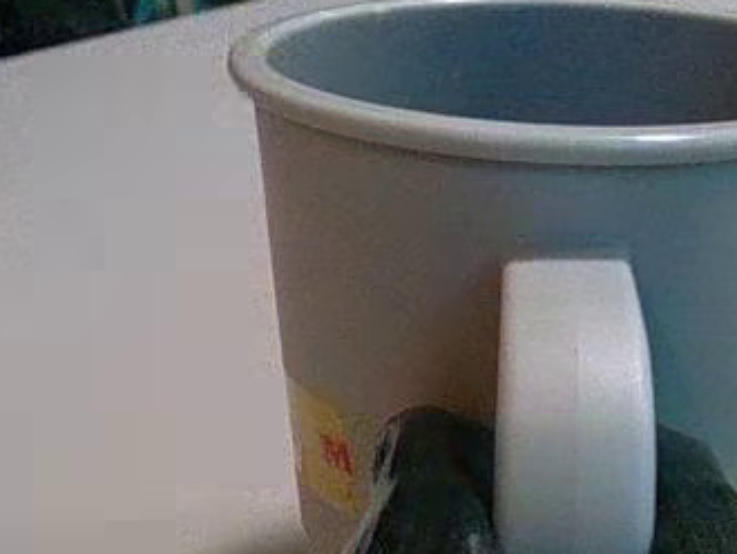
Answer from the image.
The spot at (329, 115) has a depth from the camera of 9.6 cm.
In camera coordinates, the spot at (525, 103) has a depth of 15.9 cm.
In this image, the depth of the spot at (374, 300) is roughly 10.5 cm.
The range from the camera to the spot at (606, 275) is 8.3 cm.
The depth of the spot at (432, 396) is 10.4 cm.
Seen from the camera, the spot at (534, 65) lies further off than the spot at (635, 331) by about 8.3 cm.
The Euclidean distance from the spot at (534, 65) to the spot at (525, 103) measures 0.6 cm.
